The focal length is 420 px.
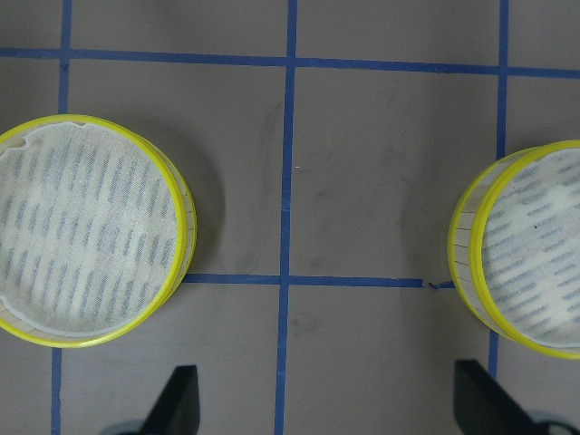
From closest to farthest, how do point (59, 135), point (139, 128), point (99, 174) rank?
point (59, 135) < point (99, 174) < point (139, 128)

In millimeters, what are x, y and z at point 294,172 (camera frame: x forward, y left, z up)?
(457, 2, 46)

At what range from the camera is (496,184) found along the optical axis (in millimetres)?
410

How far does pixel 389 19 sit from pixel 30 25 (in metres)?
0.39

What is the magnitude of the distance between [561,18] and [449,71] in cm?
14.2

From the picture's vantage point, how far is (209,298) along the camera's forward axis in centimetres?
45.5

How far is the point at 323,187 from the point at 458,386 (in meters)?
0.33

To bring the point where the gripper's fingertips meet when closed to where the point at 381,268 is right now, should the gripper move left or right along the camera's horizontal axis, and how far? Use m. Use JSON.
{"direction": "right", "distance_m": 0.084}

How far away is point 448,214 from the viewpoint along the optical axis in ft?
1.53

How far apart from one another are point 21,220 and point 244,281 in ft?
0.74

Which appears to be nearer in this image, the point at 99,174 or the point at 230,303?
the point at 99,174

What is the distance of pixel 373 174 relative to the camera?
18.16 inches

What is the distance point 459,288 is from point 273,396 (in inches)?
9.26

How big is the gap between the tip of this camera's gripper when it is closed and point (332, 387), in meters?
0.33

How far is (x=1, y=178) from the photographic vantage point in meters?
0.38

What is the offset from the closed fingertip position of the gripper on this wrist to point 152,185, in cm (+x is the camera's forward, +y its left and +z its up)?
(24.6, 14.9, 8.9)

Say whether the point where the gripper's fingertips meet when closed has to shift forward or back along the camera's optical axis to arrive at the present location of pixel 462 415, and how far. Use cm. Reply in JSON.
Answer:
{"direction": "back", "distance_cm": 2.2}

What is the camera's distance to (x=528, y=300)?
0.45m

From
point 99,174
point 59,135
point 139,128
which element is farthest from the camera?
point 139,128

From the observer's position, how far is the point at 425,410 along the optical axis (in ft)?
1.53

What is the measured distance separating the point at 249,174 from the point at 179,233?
0.12 meters

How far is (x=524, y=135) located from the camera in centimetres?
46.7

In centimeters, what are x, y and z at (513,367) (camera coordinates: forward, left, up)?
(47.2, -24.6, -17.3)

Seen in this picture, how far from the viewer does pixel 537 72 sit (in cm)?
46.6

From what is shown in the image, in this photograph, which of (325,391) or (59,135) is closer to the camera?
(59,135)

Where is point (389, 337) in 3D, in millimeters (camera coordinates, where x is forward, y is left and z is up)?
(465, -104, -137)

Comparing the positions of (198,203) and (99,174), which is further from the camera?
(198,203)
